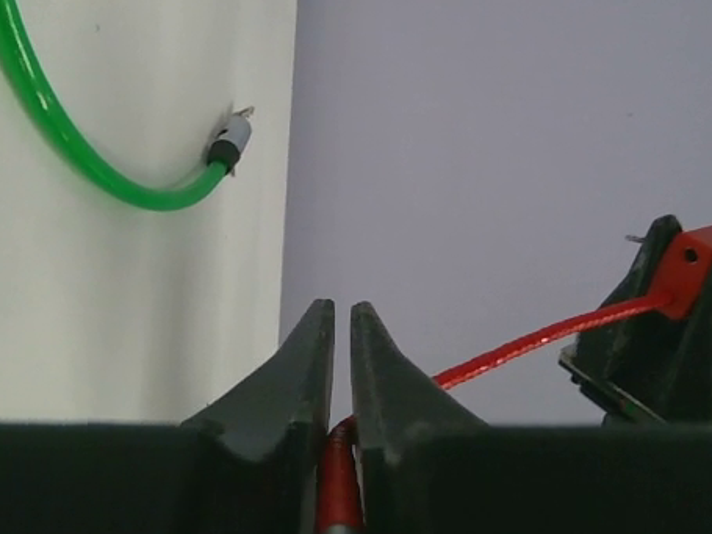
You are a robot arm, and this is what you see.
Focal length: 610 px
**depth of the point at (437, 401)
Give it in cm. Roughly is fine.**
9 cm.

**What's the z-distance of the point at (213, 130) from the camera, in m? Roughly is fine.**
0.43 m.

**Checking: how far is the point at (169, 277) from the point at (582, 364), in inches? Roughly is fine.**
9 in.

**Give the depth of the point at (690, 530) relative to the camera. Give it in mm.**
32 mm.

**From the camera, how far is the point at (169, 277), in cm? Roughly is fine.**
37 cm.

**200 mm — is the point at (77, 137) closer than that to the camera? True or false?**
False.

